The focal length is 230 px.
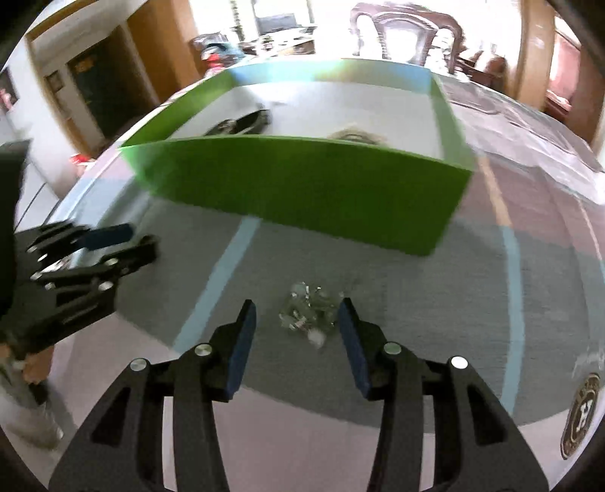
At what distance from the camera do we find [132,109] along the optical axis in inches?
118.51

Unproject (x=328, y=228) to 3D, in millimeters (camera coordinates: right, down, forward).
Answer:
(19, -12, 153)

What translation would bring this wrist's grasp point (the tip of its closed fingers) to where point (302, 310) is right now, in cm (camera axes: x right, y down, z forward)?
(0.1, 0.0, 0.0)

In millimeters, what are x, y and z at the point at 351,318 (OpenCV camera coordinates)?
(23, 31, 98)

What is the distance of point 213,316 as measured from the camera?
13.8cm

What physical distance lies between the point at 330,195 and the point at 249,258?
72 mm

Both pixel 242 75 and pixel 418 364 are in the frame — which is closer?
pixel 418 364

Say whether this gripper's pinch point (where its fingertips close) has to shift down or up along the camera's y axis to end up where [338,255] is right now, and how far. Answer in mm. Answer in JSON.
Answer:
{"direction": "up", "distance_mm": 31}

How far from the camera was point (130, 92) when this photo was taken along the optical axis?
8.778ft

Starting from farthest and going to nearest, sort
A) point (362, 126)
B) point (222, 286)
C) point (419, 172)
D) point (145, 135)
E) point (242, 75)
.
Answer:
1. point (242, 75)
2. point (362, 126)
3. point (145, 135)
4. point (222, 286)
5. point (419, 172)

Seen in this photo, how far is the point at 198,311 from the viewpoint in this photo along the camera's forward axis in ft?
0.46

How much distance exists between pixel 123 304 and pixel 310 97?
0.31 m

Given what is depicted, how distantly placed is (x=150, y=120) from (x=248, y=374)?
25.4 cm

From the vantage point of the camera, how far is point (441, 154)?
0.452ft

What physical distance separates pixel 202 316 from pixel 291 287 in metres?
0.06

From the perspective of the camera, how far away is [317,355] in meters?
0.12

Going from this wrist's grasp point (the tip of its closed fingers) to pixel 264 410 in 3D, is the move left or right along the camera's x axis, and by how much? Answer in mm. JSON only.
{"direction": "left", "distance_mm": 20}

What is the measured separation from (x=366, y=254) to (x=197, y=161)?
0.13 m

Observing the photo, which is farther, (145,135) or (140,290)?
(145,135)

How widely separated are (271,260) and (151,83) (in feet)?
14.16

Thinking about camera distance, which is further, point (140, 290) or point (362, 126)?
point (362, 126)

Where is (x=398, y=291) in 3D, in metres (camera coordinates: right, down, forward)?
(0.060, 0.027, 0.130)

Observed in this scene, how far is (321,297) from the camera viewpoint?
0.444ft

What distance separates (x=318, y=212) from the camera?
0.14 metres

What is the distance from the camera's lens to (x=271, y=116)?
269mm

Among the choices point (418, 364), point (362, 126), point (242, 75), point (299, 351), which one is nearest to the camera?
point (418, 364)

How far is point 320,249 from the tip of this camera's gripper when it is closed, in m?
0.04
